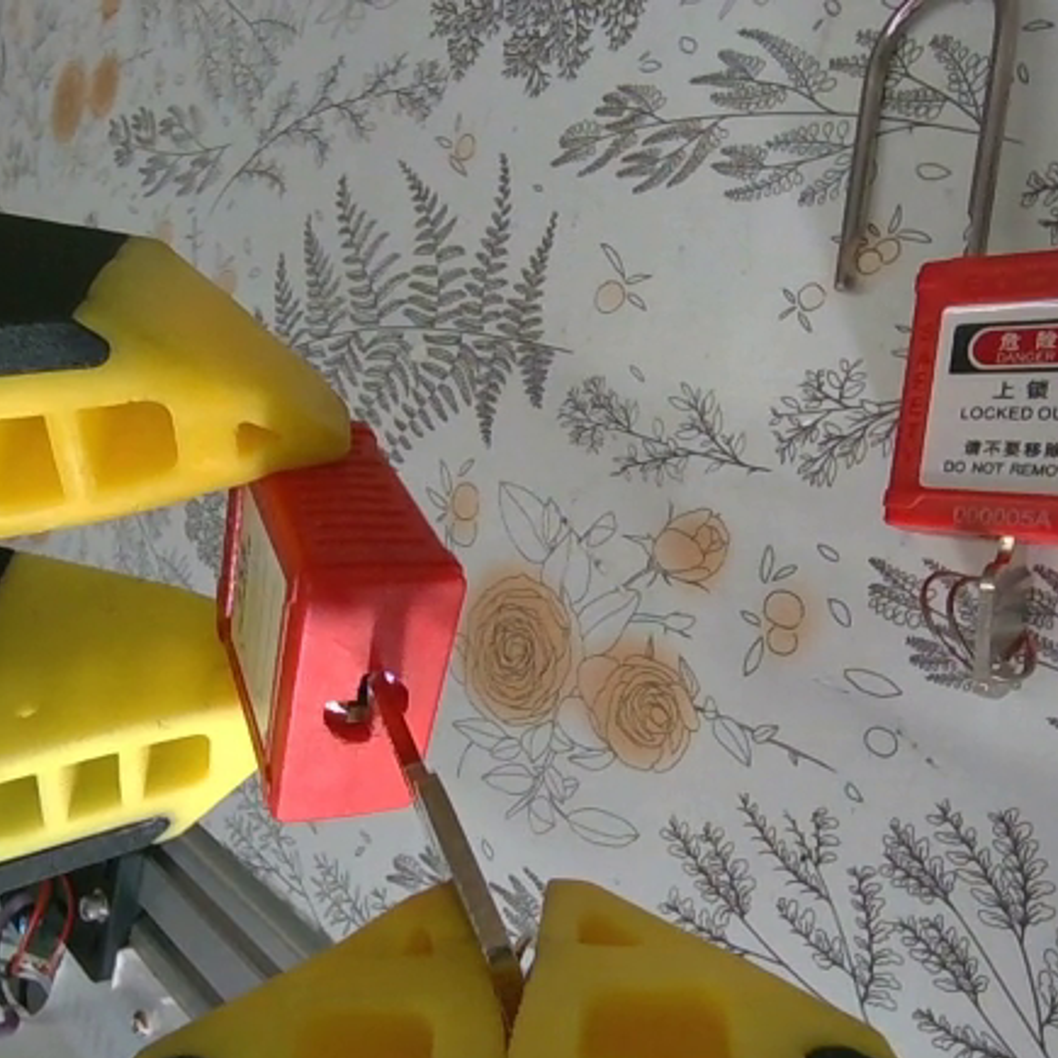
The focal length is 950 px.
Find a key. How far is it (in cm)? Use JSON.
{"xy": [439, 815], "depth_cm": 9.2}
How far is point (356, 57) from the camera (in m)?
0.300
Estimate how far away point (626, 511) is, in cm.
22.4
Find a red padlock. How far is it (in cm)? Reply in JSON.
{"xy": [336, 621], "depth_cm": 10.8}
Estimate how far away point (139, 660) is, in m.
0.146
